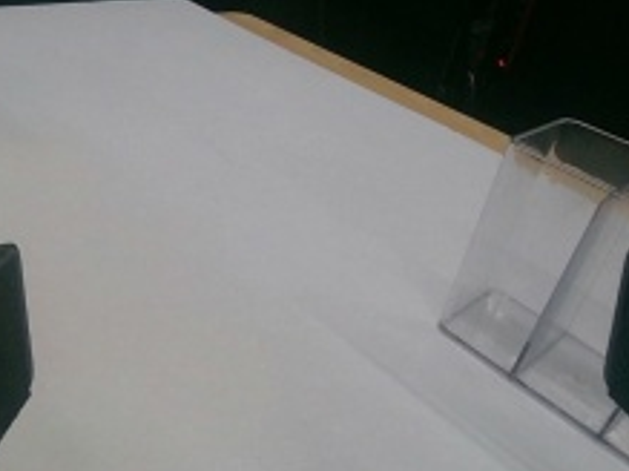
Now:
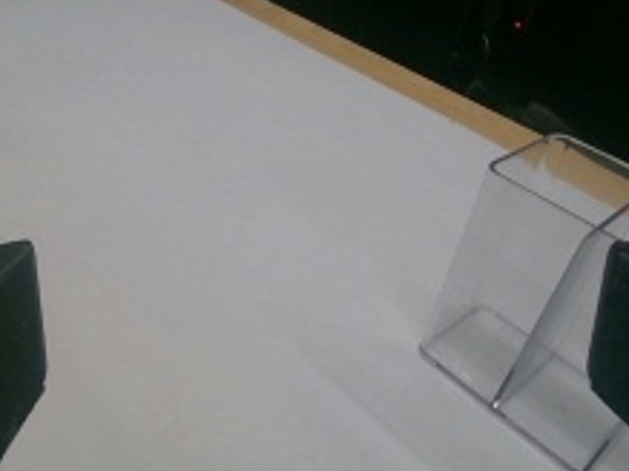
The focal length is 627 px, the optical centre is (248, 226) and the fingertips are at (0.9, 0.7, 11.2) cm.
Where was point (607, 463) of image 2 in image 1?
[622, 425]
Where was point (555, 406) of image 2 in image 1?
[570, 376]
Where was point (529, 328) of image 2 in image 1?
[540, 310]
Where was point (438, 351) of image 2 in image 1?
[455, 327]
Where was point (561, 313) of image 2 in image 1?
[569, 296]
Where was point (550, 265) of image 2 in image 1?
[556, 255]
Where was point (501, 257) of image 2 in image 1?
[510, 248]
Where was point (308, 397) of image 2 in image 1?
[336, 364]
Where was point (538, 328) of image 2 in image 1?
[548, 310]
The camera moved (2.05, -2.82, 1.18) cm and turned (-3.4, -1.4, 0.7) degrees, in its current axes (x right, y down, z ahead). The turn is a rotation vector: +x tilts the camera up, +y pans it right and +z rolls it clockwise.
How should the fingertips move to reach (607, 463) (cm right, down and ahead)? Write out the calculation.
Same point in image 1: (622, 425)
Lens distortion: small
With the camera's turn undone = (622, 425) rotated by (3.4, 1.4, -0.7) degrees = (639, 383)
Parallax in y = 383 - 463 = -80 px
Pixels from centre = 383 - 226 = 157 px
Depth = (focal length * move down - pixels from centre * move ahead) / parallax = (627 * (-2.82) - 157 * 1.18) / (-80) = (-1768.14 - 185.26) / (-80) = -1953.4 / (-80) = 24.4 cm
Right of the camera ~ 14.1 cm
Down from the camera ~ 9.4 cm
Offset = (right, down, depth) - fingertips = (14.1, 9.4, 24.4) - (0.9, 0.7, 11.2) = (13.2, 8.7, 13.2) cm
If I closed now, would that point be between the fingertips? no
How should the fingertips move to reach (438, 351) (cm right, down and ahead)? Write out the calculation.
Same point in image 1: (455, 327)
Lens distortion: small
With the camera's turn undone = (455, 327) rotated by (3.4, 1.4, -0.7) degrees = (471, 287)
Parallax in y = 287 - 351 = -64 px
Pixels from centre = 287 - 226 = 61 px
Depth = (focal length * move down - pixels from centre * move ahead) / parallax = (627 * (-2.82) - 61 * 1.18) / (-64) = (-1768.14 - 71.98) / (-64) = -1840.12 / (-64) = 28.8 cm
Right of the camera = (x - centre x) * depth / focal length = (438 - 248) * 28.8 / 627 = 8.7 cm
Down from the camera = (y - centre y) * depth / focal length = (351 - 226) * 28.8 / 627 = 5.7 cm
Offset = (right, down, depth) - fingertips = (8.7, 5.7, 28.8) - (0.9, 0.7, 11.2) = (7.8, 5.0, 17.6) cm
If I closed now, would that point be between the fingertips? no
